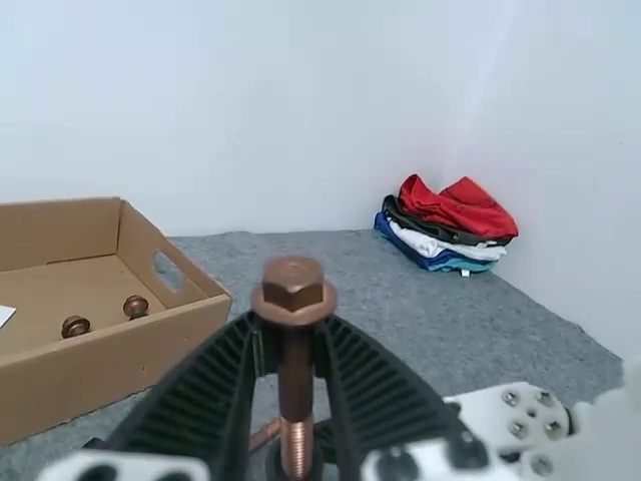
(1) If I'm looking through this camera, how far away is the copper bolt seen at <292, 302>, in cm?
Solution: 11.5 cm from the camera.
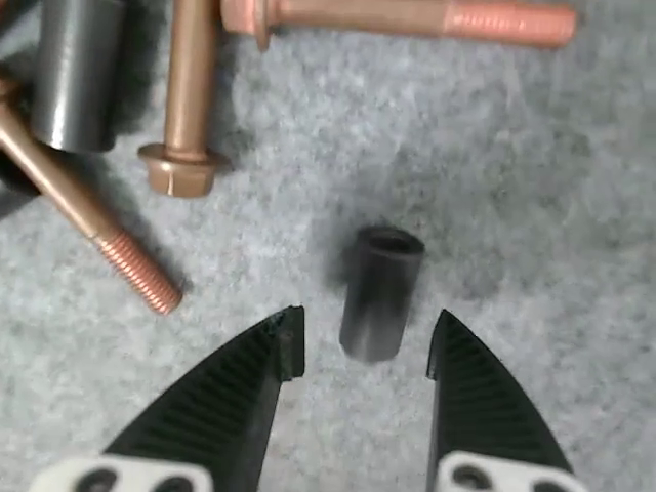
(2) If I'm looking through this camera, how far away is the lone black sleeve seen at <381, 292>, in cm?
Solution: 11.8 cm from the camera.
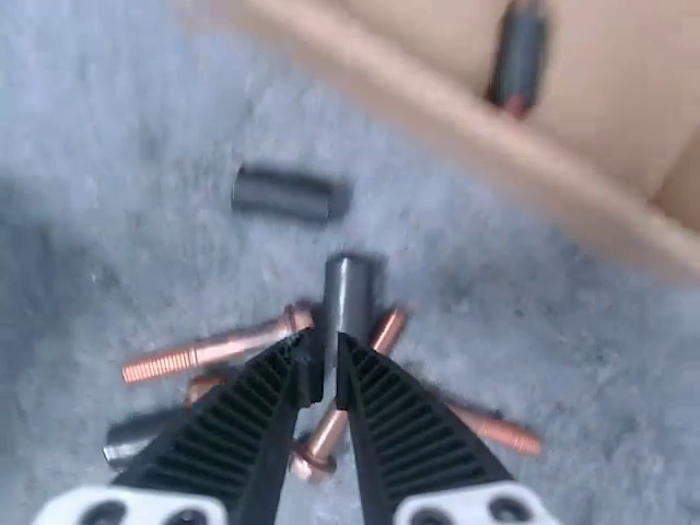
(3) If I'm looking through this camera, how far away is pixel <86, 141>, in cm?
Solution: 17.9 cm from the camera.
